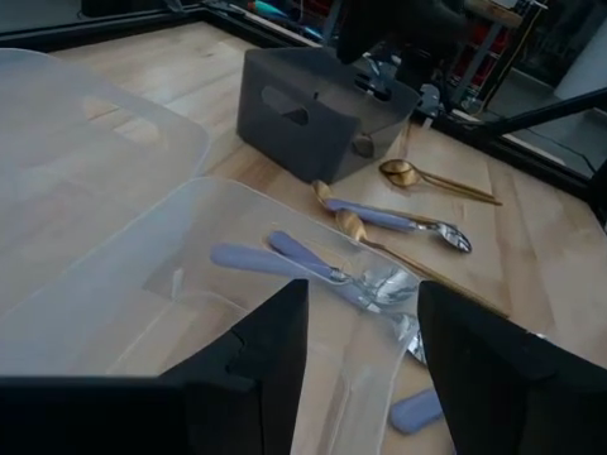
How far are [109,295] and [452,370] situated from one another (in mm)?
204

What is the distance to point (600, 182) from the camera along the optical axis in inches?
24.38

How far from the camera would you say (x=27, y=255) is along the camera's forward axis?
0.770 ft

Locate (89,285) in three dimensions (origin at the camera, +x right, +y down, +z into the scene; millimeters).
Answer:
(-118, 32, 233)

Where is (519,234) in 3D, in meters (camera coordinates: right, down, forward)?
(0.256, 0.008, 0.468)

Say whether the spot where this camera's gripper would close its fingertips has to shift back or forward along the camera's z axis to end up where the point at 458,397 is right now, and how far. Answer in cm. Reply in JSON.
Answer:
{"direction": "back", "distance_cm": 3.0}

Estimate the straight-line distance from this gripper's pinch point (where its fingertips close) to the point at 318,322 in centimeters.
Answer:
16.3

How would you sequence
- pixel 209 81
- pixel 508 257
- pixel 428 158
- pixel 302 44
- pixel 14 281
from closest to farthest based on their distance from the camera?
pixel 14 281 → pixel 508 257 → pixel 209 81 → pixel 428 158 → pixel 302 44

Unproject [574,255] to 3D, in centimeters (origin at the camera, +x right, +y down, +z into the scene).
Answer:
(33.2, 3.5, 47.6)

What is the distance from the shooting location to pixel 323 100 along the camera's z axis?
1.769 feet

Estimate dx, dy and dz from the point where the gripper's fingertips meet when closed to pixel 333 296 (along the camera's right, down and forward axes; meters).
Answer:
(0.004, 0.029, 0.180)

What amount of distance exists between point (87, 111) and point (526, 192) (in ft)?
1.84

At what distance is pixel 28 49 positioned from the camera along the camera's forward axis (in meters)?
0.41

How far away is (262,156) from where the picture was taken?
0.41 metres

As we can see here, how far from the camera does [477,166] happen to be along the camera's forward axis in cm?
59.6

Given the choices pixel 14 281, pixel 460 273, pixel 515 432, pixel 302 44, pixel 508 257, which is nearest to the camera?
pixel 515 432

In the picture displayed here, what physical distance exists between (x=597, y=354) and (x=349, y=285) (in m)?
0.24

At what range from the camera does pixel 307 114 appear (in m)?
0.37

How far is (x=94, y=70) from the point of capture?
429mm

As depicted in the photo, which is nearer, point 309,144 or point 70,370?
point 70,370

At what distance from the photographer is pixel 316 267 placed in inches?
11.76

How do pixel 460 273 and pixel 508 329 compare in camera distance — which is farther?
pixel 460 273

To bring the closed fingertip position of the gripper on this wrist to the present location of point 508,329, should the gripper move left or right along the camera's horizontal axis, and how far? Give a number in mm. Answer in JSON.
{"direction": "right", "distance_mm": 21}

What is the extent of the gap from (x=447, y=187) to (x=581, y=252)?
0.623ft

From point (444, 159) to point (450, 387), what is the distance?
531 mm

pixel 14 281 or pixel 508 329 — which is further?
pixel 14 281

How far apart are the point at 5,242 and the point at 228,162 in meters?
0.18
